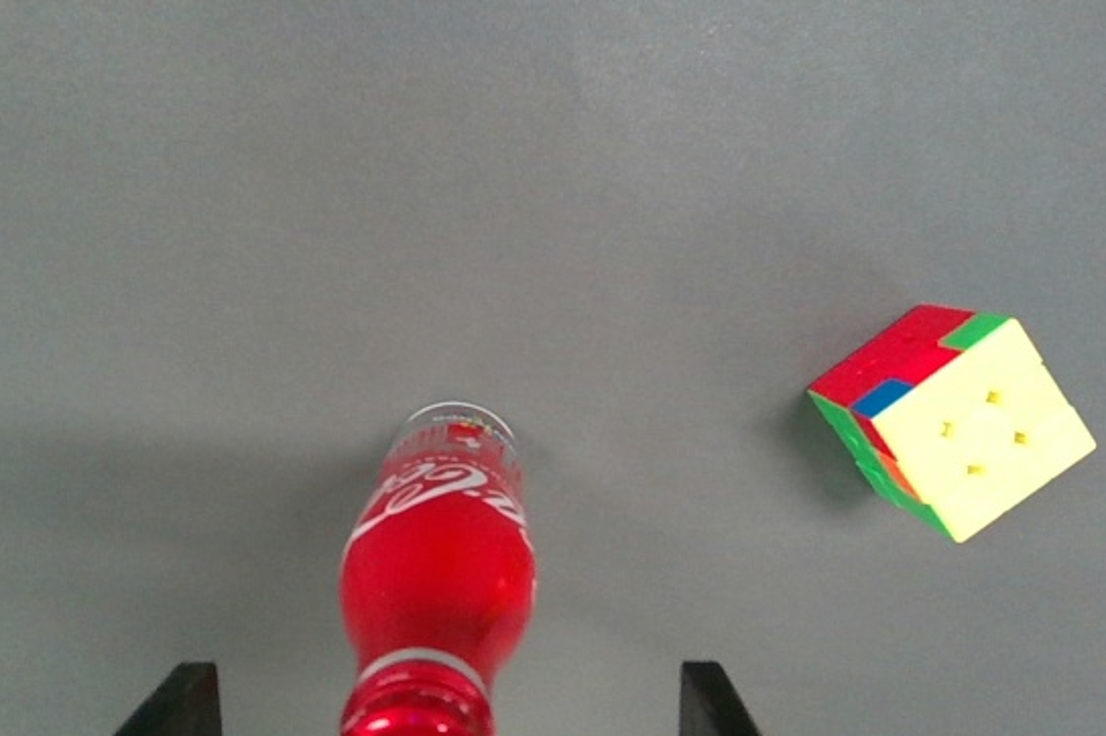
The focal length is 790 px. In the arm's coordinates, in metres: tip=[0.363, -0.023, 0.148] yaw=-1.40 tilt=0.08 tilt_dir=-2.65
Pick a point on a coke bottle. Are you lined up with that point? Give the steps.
Coke bottle: at (438, 574)
Spot straight below the gripper: (442, 676)
Error right in the image ~ -0.001 m
Error up in the image ~ 0.010 m
Image right, in the arm's axes = (cos(yaw), sin(yaw)) = (cos(-1.40), sin(-1.40)) = (0.170, -0.985)
Image up, in the arm's axes = (-sin(yaw), cos(yaw)) = (0.985, 0.170)
Move = error right * image right + error up * image up = -0.001 * (0.170, -0.985) + 0.010 * (0.985, 0.170) = (0.010, 0.003) m
Target = tip + move = (0.363, -0.023) + (0.010, 0.003) = (0.373, -0.020) m
Distance to move = sqrt(0.010**2 + 0.003**2) = 0.010 m
Lined up (within 0.02 m)? 0.010 < 0.02, so yes
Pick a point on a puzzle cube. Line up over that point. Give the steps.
Puzzle cube: at (950, 421)
Spot straight below the gripper: (442, 676)
Error right in the image ~ 0.169 m
Error up in the image ~ 0.021 m
Image right, in the arm's axes = (cos(yaw), sin(yaw)) = (cos(-1.40), sin(-1.40)) = (0.170, -0.985)
Image up, in the arm's axes = (-sin(yaw), cos(yaw)) = (0.985, 0.170)
Move = error right * image right + error up * image up = 0.169 * (0.170, -0.985) + 0.021 * (0.985, 0.170) = (0.049, -0.163) m
Target = tip + move = (0.363, -0.023) + (0.049, -0.163) = (0.412, -0.186) m
Distance to move = sqrt(0.049**2 + (-0.163)**2) = 0.170 m
Lined up already (within 0.02 m)? 0.170 >= 0.02, so no
